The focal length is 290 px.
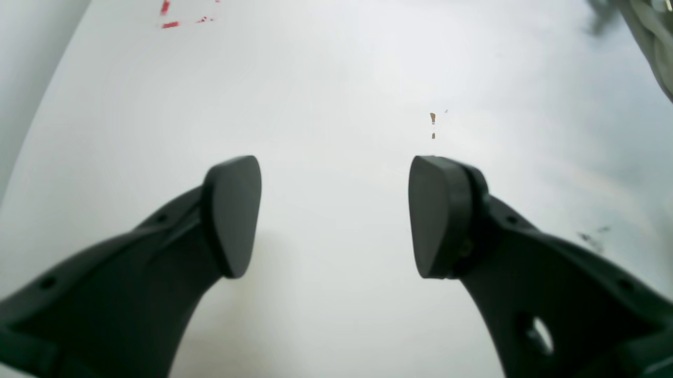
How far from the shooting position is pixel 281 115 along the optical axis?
25.5 centimetres

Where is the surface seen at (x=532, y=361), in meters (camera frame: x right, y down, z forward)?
(0.044, 0.040, 0.066)

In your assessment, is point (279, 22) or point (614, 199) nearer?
point (614, 199)

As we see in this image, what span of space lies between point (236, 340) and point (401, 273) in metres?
0.12

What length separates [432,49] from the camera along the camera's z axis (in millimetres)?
242

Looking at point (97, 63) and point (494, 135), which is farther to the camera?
point (97, 63)

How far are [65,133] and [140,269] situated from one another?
359 mm

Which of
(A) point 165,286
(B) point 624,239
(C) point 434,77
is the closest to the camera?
(A) point 165,286

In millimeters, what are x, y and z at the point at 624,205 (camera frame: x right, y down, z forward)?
(166, 8, 165)

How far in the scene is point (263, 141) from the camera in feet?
0.82

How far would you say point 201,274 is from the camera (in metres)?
0.08

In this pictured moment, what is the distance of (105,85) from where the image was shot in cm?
32.4

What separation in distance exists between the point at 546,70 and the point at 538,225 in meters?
0.12

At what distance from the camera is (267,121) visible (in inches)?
10.11

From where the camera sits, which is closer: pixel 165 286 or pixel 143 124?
pixel 165 286

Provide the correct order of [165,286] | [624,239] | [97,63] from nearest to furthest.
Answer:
[165,286], [624,239], [97,63]

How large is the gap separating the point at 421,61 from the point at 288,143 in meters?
0.13

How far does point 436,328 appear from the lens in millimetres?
165

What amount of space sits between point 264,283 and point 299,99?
6.28 inches

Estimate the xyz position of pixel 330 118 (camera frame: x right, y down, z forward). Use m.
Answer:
(-0.010, -0.062, 0.242)

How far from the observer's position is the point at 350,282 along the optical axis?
0.19 metres

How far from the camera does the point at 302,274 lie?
19.9 centimetres

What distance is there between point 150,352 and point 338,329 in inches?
5.12
